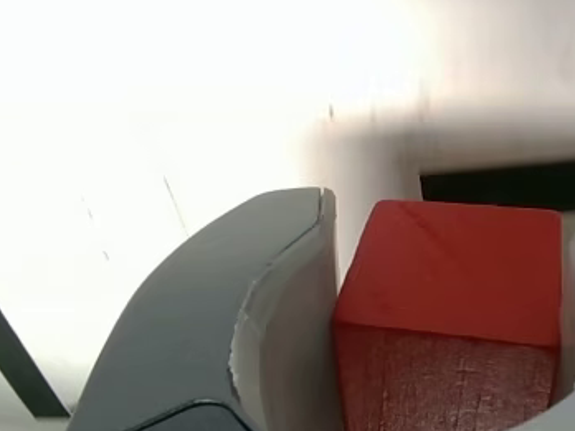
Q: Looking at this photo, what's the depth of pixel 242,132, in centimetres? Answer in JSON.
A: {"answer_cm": 19.2}
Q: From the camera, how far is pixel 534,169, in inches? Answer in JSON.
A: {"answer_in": 7.0}
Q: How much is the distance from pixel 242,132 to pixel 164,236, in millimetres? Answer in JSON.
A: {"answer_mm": 51}
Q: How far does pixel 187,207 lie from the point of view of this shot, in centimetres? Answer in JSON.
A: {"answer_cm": 21.2}
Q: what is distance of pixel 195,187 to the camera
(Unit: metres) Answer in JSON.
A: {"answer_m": 0.206}
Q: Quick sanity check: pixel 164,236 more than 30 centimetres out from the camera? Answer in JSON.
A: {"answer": false}
